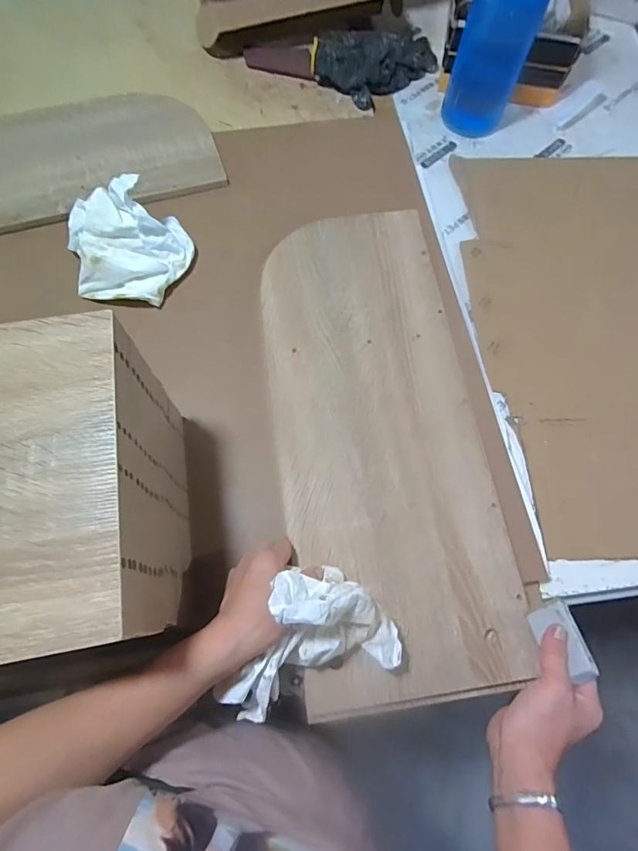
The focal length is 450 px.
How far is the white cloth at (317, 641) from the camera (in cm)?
39.6
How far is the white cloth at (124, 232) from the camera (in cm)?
57.0
